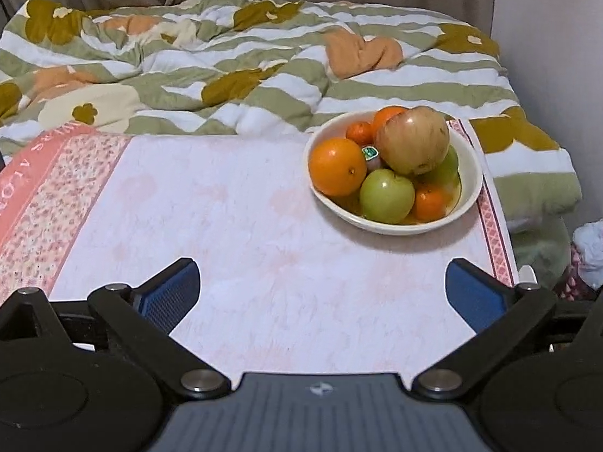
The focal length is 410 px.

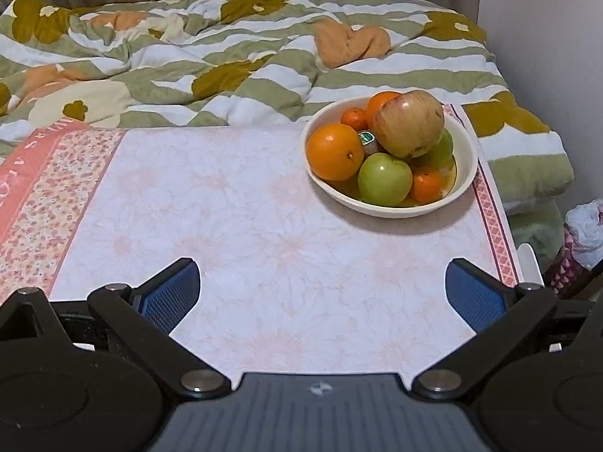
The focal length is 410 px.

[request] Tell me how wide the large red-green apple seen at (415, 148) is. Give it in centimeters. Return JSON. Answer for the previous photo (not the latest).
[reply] {"result_cm": 7.2}
